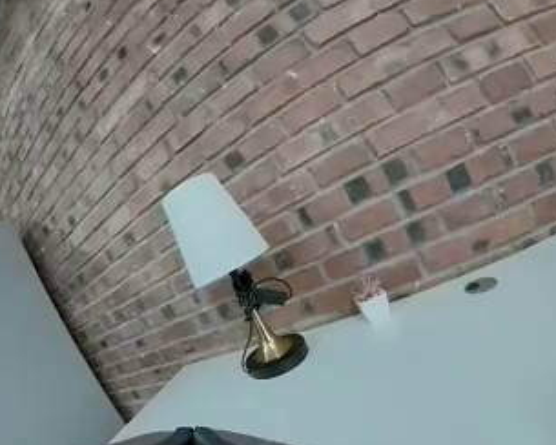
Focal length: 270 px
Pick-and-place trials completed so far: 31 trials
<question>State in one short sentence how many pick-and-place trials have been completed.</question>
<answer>31 trials have been completed so far.</answer>
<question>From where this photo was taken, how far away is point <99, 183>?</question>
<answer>67.9 centimeters.</answer>
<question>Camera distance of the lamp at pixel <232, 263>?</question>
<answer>44.0 centimeters.</answer>
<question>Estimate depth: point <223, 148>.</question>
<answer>59.7 centimeters.</answer>
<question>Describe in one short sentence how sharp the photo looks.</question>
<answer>The photo is somewhat soft and low in detail.</answer>
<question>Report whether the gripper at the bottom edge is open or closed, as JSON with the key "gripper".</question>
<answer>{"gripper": "closed"}</answer>
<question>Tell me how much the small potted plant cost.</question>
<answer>Can't tell from a photo</answer>
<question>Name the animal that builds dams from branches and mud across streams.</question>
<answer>The beaver</answer>
